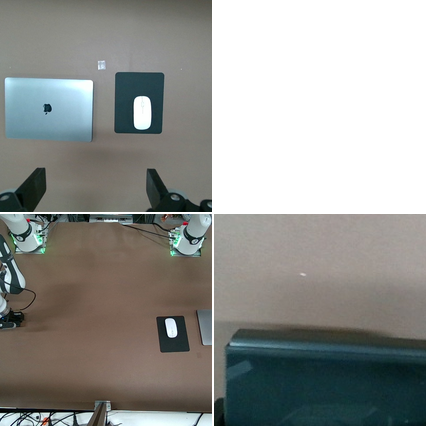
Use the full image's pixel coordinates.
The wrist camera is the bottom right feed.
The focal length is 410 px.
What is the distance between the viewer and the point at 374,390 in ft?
0.428

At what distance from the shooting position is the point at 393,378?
12.9cm

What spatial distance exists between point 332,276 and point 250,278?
33 millimetres

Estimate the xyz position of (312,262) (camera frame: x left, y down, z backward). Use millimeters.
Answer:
(3, -23, -163)

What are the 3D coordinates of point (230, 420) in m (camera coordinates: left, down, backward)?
(0.028, 0.031, -0.137)

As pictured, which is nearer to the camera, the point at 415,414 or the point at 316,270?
the point at 415,414

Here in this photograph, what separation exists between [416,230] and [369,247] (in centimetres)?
2.1

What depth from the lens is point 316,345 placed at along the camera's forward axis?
130 millimetres

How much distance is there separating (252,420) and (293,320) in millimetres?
47

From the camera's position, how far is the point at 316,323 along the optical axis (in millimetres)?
170

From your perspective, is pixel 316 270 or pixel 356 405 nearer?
pixel 356 405

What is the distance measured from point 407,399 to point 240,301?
7.7cm

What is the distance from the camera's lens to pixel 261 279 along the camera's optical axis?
165mm

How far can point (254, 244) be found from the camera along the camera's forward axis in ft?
0.531

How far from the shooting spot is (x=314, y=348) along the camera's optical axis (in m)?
0.129

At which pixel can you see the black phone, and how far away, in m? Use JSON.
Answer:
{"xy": [337, 391], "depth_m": 0.132}

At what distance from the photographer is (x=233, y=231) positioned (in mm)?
161
